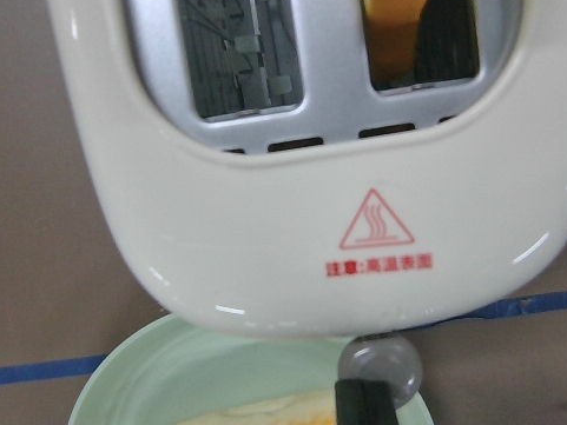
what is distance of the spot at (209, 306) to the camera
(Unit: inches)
5.3
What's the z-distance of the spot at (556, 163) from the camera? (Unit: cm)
12.3
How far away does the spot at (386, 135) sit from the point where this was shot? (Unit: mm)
127
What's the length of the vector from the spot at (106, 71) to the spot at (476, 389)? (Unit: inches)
10.1
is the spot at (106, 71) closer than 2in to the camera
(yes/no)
no
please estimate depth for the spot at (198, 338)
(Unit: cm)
29.2
